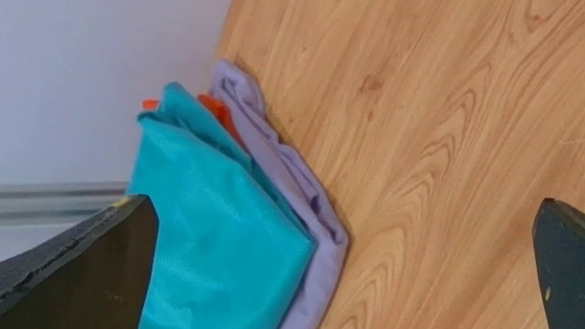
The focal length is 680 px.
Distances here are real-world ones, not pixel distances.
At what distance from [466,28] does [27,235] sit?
20.44 inches

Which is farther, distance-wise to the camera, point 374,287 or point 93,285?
point 374,287

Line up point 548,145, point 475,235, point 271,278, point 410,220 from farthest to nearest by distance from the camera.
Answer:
point 271,278, point 410,220, point 475,235, point 548,145

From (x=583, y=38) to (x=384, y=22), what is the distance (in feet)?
0.512

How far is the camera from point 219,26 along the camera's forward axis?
2.187 feet

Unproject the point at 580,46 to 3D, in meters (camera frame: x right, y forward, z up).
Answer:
(0.132, 0.297, 0.054)

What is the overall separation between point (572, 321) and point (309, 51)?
41.3 cm

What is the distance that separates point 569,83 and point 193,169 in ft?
0.971

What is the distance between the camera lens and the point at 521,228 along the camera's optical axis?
13.04 inches

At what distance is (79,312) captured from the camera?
112mm

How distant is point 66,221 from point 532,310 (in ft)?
1.761

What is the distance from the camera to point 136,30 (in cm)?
63.9

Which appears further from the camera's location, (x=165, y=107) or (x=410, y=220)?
(x=165, y=107)

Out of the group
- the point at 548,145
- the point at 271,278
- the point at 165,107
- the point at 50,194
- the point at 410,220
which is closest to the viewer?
the point at 548,145

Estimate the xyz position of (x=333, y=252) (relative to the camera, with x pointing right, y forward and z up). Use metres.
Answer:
(0.029, 0.458, -0.058)

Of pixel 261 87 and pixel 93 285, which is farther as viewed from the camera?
pixel 261 87

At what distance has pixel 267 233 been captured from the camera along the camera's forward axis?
19.04 inches

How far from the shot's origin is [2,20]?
58.6 centimetres

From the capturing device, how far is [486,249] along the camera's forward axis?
354 mm

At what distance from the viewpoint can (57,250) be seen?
0.112 meters

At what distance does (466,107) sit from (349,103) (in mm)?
118

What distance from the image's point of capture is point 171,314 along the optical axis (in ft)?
1.861

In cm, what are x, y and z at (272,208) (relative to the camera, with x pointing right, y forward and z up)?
(-1.3, 48.0, -3.0)
